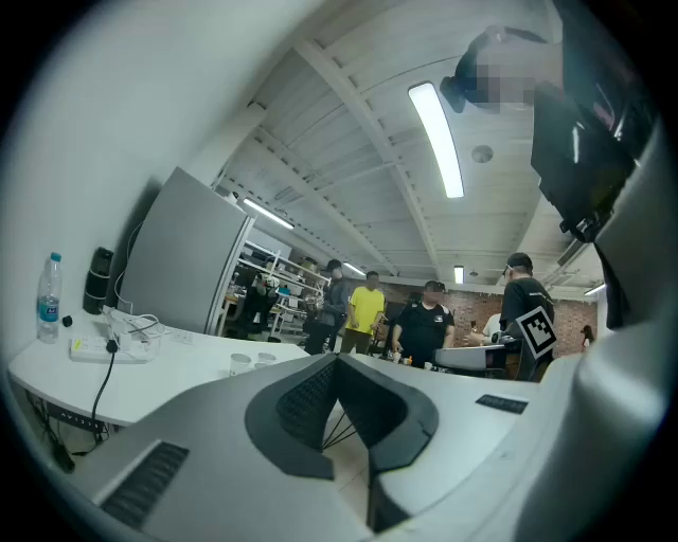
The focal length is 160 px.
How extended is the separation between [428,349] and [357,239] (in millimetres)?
2730

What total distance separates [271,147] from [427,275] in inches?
200.58

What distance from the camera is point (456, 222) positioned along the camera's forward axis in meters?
2.298

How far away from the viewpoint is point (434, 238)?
9.699 ft

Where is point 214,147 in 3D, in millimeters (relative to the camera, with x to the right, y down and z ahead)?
(-1138, -1146, 1021)

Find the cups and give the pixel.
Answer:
[243, 362]

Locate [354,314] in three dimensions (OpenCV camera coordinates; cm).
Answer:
(22.7, 62.1, 226.3)

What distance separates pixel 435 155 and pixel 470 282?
4464mm

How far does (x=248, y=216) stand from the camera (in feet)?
2.947

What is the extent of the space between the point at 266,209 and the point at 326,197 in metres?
1.245

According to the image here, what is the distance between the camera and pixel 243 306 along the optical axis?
2183 millimetres

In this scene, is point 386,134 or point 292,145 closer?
point 386,134

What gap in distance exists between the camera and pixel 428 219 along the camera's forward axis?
8.175ft

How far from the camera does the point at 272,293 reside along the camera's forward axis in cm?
227.5

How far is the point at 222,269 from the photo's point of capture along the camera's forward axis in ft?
2.668

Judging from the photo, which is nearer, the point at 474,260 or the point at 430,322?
the point at 430,322

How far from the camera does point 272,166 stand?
2.030 m

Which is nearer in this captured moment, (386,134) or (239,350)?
(239,350)
